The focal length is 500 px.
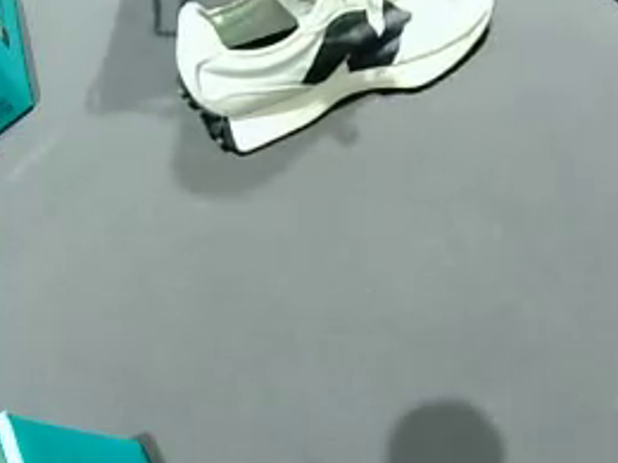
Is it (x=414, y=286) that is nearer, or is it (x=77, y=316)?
(x=414, y=286)

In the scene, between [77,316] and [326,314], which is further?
[77,316]

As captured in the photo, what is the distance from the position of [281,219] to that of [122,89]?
245 millimetres

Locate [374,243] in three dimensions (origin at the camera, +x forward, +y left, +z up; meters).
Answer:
(0.356, -0.046, -0.008)

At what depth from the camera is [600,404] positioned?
0.909 feet

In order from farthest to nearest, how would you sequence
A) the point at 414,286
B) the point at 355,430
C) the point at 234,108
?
the point at 234,108 → the point at 414,286 → the point at 355,430

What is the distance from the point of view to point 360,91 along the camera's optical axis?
16.11 inches

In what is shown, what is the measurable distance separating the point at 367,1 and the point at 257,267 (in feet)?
0.707

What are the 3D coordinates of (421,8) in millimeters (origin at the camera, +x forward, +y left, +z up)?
(377, -90, 185)

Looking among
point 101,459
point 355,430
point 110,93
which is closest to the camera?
point 101,459

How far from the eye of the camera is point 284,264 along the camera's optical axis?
0.359 meters

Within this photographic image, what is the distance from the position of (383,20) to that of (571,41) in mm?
207

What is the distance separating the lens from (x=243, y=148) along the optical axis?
40.1 centimetres

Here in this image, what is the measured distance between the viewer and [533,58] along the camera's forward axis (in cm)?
41.7

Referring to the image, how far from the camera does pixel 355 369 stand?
0.317 meters

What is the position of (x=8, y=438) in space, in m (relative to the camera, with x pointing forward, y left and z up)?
(0.188, 0.141, -0.090)

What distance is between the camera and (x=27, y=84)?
501 millimetres

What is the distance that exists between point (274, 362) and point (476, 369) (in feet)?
0.440

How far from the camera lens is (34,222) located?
42.4 cm

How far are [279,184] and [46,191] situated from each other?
0.763 feet

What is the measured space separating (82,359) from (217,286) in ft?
0.404

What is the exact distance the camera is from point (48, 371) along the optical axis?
0.352 m

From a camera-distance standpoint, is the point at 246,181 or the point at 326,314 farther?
the point at 246,181
